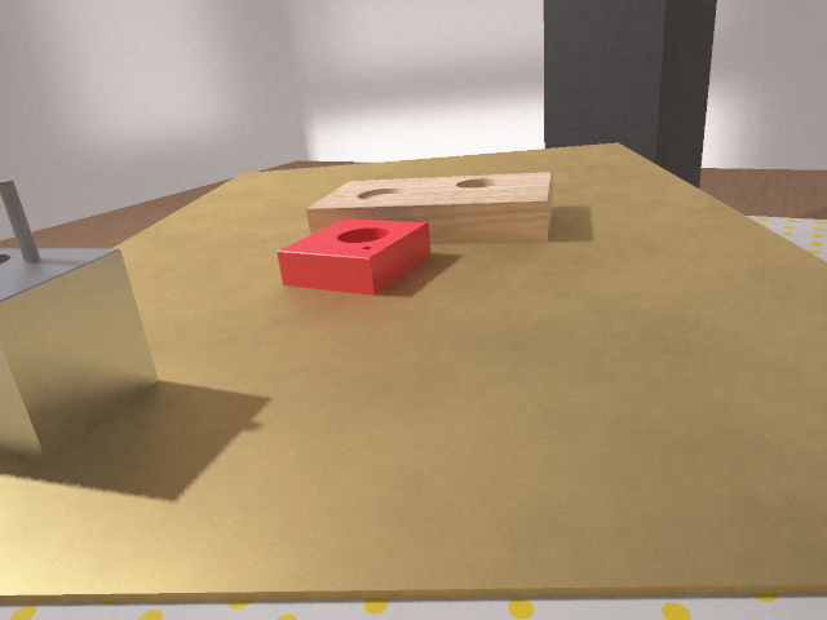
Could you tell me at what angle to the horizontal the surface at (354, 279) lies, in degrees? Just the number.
90
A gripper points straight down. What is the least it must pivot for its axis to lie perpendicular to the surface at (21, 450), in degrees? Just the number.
90
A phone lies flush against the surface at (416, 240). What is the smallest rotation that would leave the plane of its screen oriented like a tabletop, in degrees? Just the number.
90
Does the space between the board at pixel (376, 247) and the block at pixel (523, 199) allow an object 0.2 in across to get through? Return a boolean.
true
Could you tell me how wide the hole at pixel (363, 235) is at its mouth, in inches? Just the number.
1.2
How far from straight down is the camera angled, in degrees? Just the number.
67
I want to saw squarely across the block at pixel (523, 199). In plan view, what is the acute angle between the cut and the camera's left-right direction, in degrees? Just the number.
74
